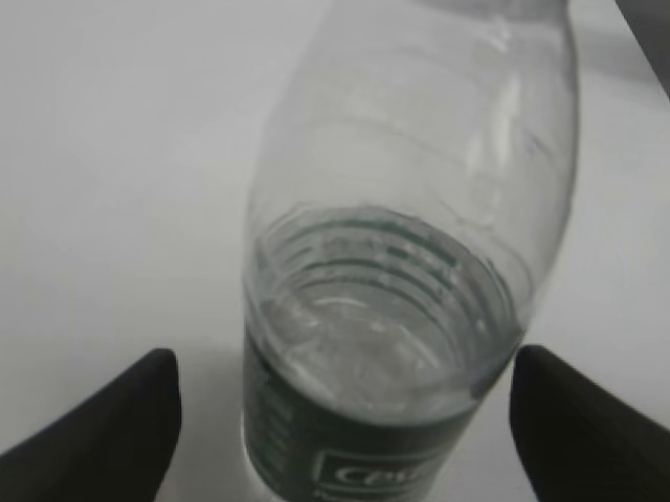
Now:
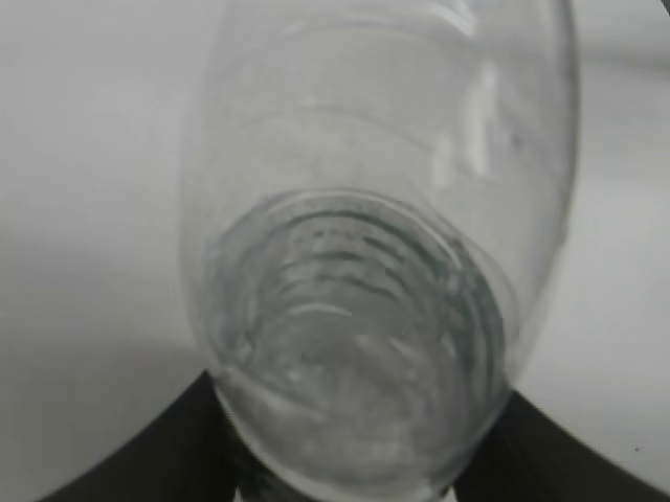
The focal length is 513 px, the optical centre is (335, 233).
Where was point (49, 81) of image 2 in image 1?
[81, 97]
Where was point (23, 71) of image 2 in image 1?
[56, 87]
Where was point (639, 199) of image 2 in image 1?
[617, 225]
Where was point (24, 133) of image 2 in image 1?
[58, 143]
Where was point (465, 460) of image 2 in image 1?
on the gripper
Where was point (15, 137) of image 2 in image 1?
[50, 146]
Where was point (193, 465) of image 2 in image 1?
on the gripper
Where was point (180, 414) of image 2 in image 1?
on the gripper
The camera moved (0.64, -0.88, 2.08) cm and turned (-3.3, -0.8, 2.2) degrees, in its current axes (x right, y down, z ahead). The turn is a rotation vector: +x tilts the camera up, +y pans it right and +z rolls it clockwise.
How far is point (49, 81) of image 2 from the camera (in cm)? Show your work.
Same point in image 1: (81, 97)
Lens distortion: small
With the camera's turn undone = (81, 97) rotated by (3.3, 0.8, -2.2) degrees = (80, 76)
Shift in x = 80 - 49 = 31 px
Pixels from centre = 80 - 335 = -255 px
Depth = (focal length × move right - pixels from centre × move ahead) / shift = (513 × 0.64 - (-255) × 2.08) / 31 = (328.32 - (-530.4)) / 31 = 858.72 / 31 = 27.7 cm
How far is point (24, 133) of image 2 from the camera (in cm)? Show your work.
Same point in image 1: (58, 143)
Lens distortion: small
With the camera's turn undone = (58, 143) rotated by (3.3, 0.8, -2.2) degrees = (60, 124)
Shift in x = 60 - 24 = 36 px
Pixels from centre = 60 - 335 = -275 px
Depth = (focal length × move right - pixels from centre × move ahead) / shift = (513 × 0.64 - (-275) × 2.08) / 36 = (328.32 - (-572)) / 36 = 900.32 / 36 = 25.0 cm
